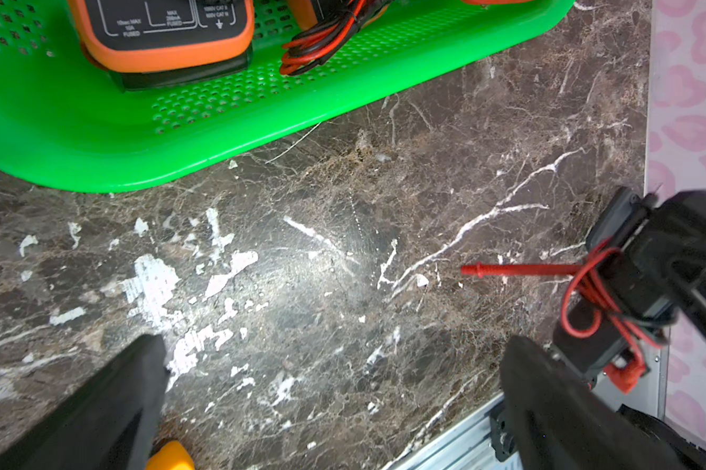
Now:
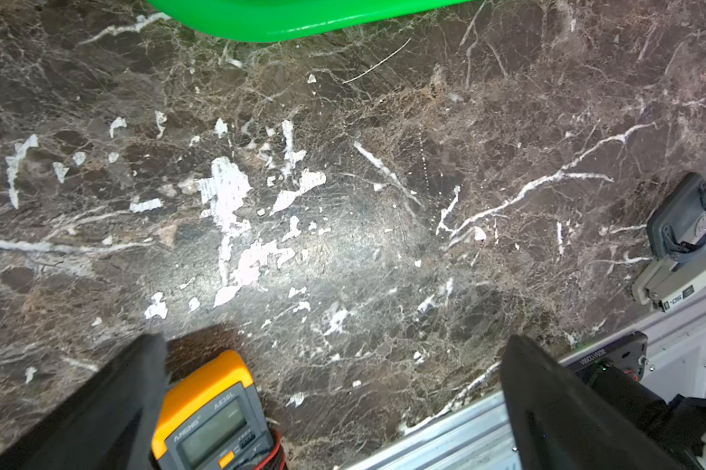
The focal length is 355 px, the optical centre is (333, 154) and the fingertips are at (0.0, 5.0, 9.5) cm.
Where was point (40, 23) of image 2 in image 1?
out of view
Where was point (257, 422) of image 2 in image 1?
out of view
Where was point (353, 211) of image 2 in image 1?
[290, 282]
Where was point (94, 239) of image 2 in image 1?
[13, 359]
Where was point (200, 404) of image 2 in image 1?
out of view
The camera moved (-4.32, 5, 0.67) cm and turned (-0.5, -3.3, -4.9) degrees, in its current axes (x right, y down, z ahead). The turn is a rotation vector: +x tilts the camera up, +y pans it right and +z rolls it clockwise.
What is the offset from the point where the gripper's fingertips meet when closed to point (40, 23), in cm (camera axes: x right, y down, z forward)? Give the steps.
In image 1: out of view, so can't triangulate
Depth by eye ≈ 19.6 cm
Right of the camera ≈ -16.2 cm
Down from the camera ≈ -6.8 cm
From the fingertips = (right, down, depth) - fingertips = (-16.2, -6.8, 19.6) - (0.0, 5.0, 9.5) = (-16.2, -11.8, 10.1) cm
Between the fingers? no
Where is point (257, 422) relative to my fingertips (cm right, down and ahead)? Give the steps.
In image 1: out of view, so can't triangulate
Depth by eye ≈ 25.3 cm
Right of the camera ≈ -5.4 cm
Down from the camera ≈ 17.9 cm
From the fingertips = (right, down, depth) - fingertips = (-5.4, 17.9, 25.3) - (0.0, 5.0, 9.5) = (-5.4, 12.9, 15.8) cm
Between the fingers? no
